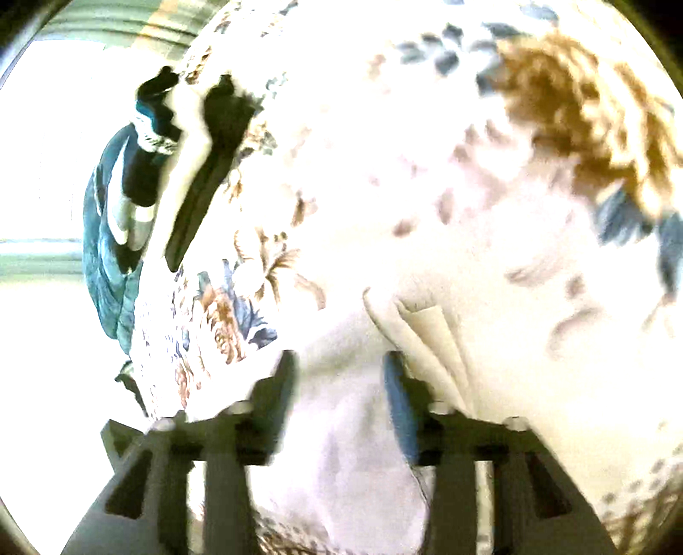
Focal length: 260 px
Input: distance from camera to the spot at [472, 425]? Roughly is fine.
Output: I'd say 6 cm.
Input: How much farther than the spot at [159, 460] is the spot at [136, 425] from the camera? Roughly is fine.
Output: Looks like 127 cm.
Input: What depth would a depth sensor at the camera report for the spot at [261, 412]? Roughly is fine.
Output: The spot at [261, 412] sits about 7 cm away.
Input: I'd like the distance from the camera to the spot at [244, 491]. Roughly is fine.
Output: The camera is 4 cm from the spot at [244, 491].
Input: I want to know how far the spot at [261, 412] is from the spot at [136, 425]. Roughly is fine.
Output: Around 216 cm, point to point.
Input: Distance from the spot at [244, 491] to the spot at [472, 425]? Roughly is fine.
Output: About 7 cm apart.
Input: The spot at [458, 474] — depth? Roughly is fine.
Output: It's about 5 cm away.
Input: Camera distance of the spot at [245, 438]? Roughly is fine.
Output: Depth: 6 cm.
